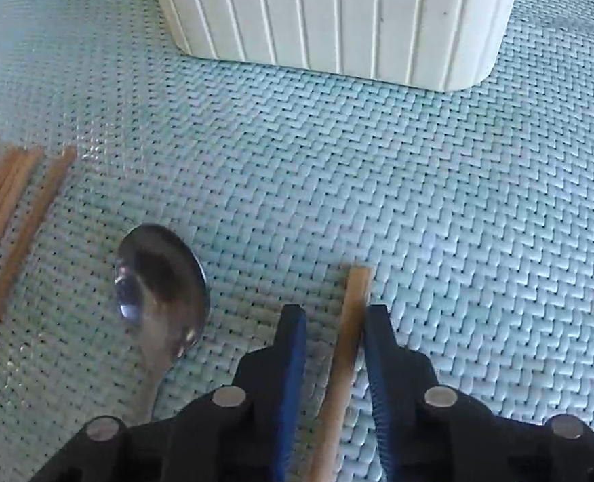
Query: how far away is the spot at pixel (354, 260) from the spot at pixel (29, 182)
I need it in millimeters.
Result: Best guess: 155 mm.
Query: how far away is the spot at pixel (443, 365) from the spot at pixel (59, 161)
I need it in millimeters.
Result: Best guess: 183 mm.
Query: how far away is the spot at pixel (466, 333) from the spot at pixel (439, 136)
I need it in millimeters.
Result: Best guess: 77 mm.
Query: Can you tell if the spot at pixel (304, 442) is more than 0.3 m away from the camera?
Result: No
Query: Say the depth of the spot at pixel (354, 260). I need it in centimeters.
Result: Around 13.8 cm.
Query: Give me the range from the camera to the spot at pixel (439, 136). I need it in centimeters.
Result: Roughly 15.4 cm from the viewpoint.
